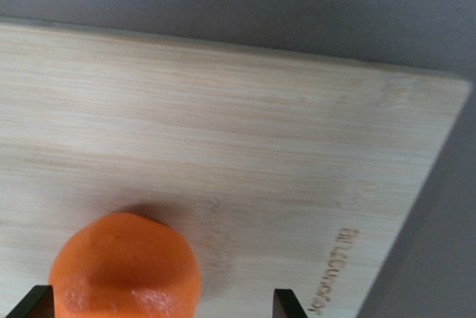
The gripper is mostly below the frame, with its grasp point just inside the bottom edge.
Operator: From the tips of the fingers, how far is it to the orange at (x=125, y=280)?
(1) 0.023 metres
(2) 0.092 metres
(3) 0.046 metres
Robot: (1) 0.023 metres
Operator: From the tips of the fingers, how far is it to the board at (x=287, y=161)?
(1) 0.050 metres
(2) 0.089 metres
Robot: (2) 0.089 metres
